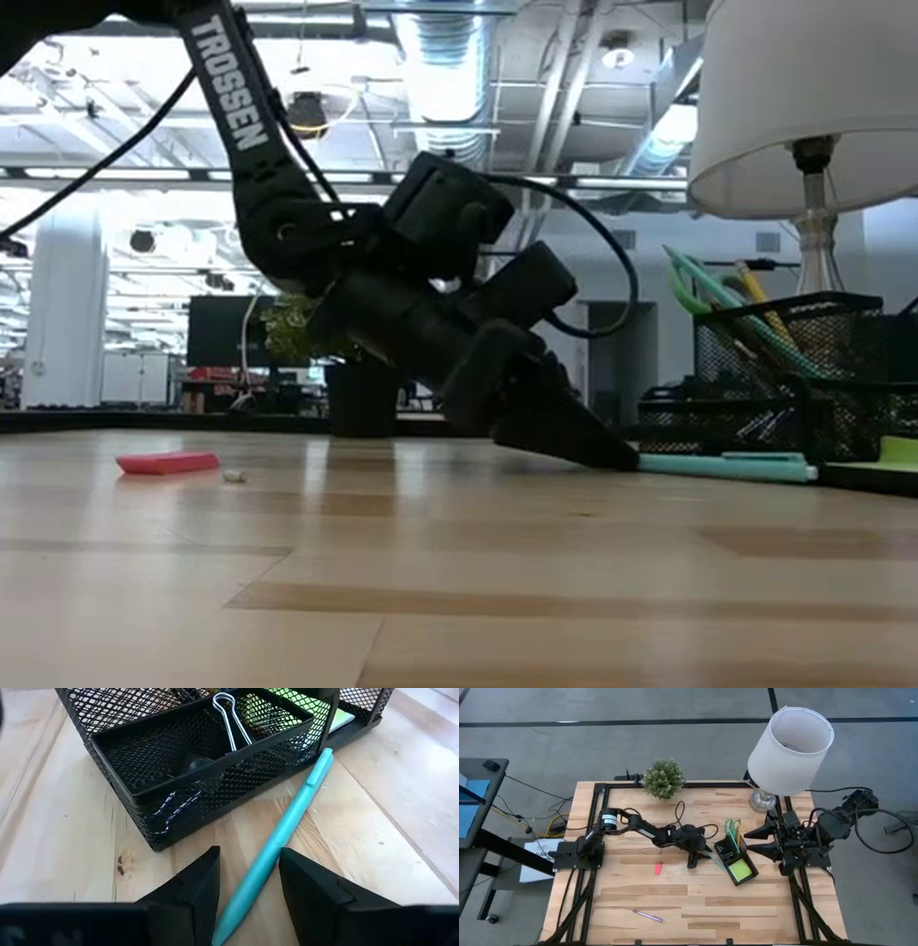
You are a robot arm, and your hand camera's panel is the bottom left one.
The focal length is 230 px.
Query: Fingertips to the teal pen located at (276, 849), what's the distance?
Result: 1.2 centimeters
